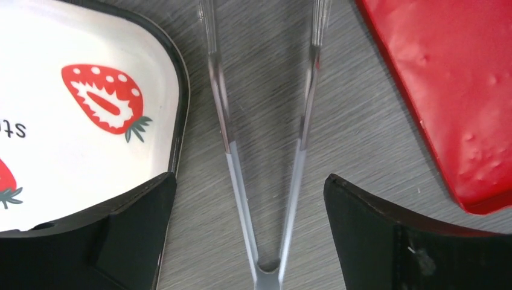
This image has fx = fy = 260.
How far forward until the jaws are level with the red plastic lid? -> 2.6 inches
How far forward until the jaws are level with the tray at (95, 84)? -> 2.6 inches
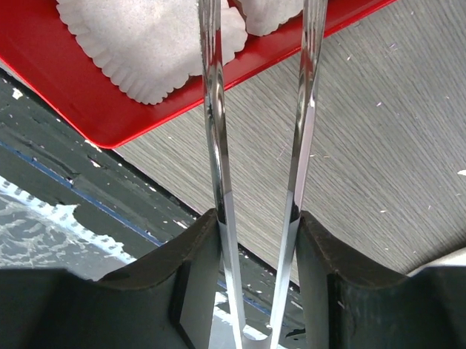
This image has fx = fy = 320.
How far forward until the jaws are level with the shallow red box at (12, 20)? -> 2.3 inches
